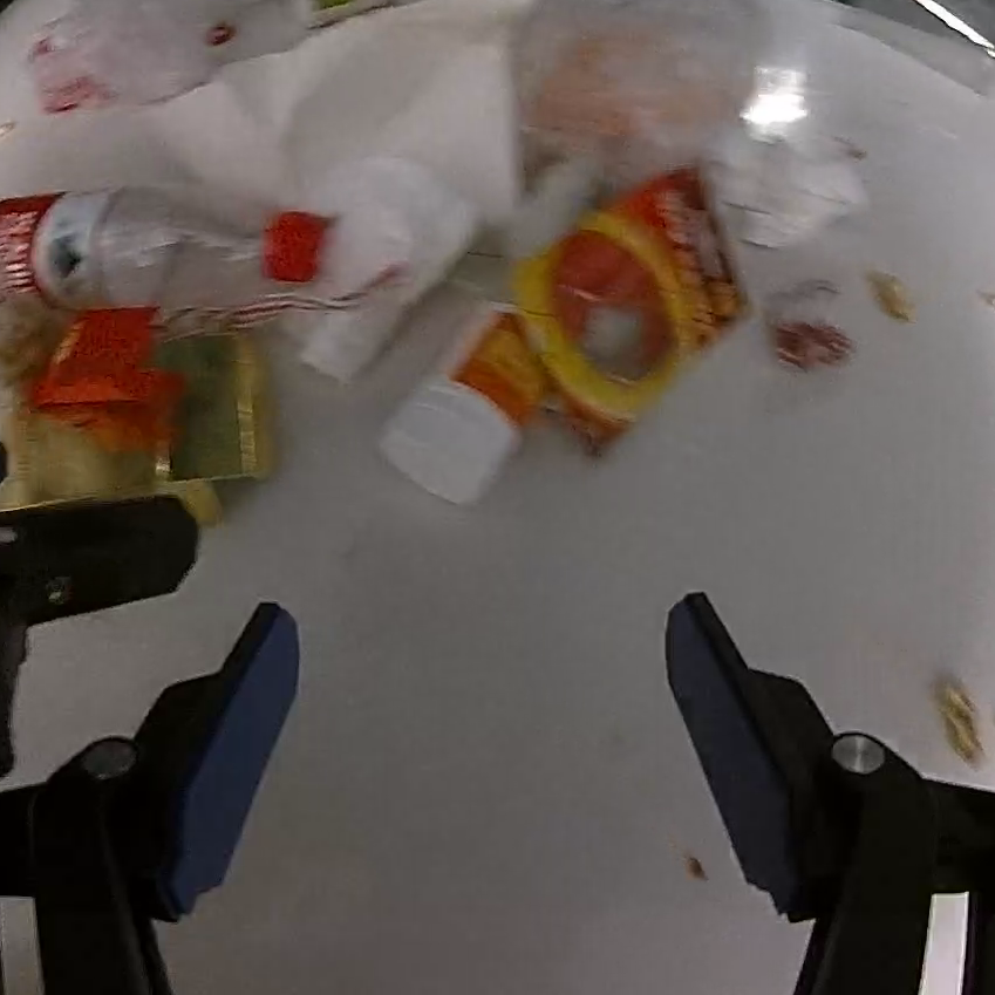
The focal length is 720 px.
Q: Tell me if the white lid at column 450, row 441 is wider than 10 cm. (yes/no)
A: no
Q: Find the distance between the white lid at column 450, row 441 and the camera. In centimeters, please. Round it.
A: roughly 25 cm
